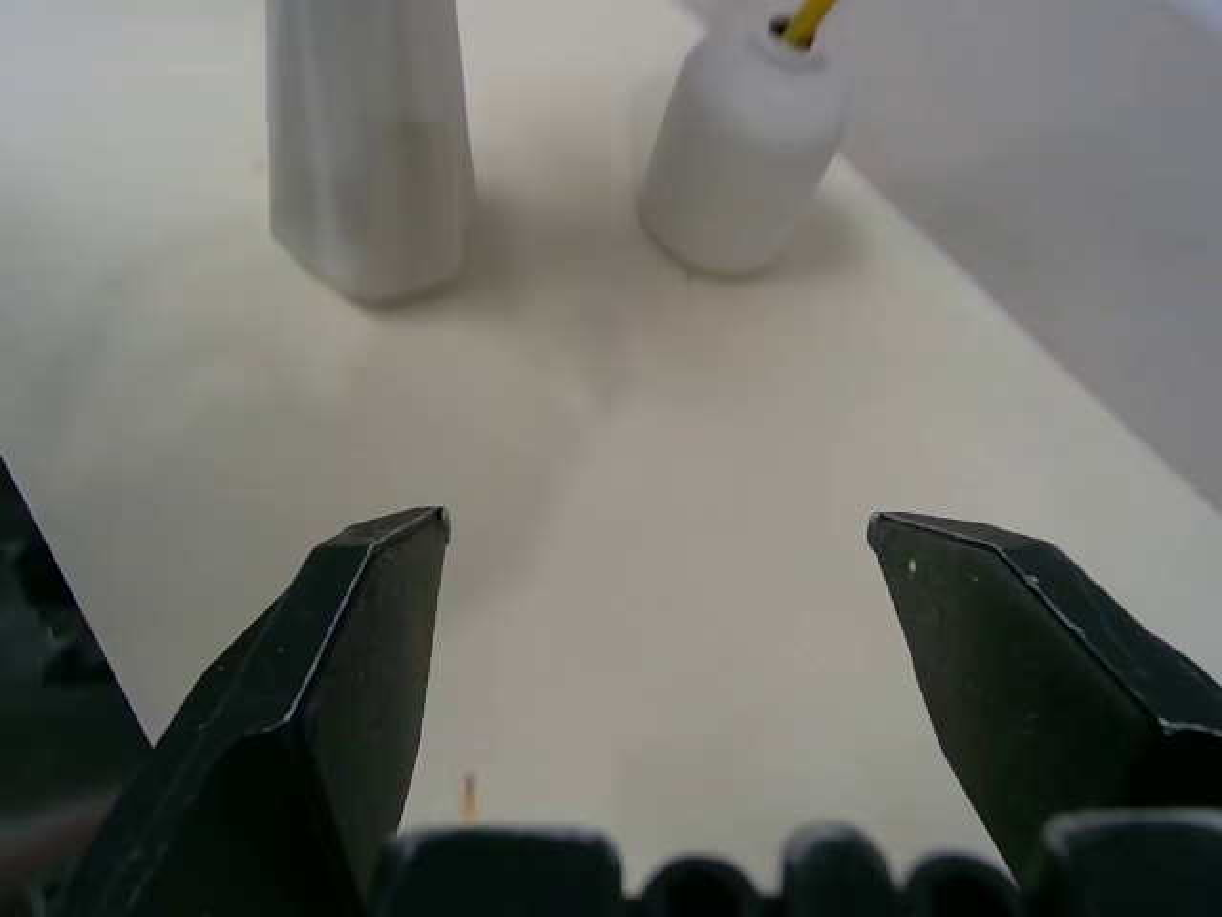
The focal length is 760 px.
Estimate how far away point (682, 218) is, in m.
0.327
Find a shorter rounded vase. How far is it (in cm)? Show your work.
Pixel: (743, 144)
Opposite edges: (687, 264), (789, 44)
Apparent size = sqrt((789 - 687)^2 + (264 - 44)^2) = 242 px
Real size ≈ 9.8 cm
Depth = focal length * real size / apparent size = 760 * 9.8 / 242 = 30.8 cm
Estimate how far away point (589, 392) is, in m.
0.325
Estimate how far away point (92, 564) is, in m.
0.247
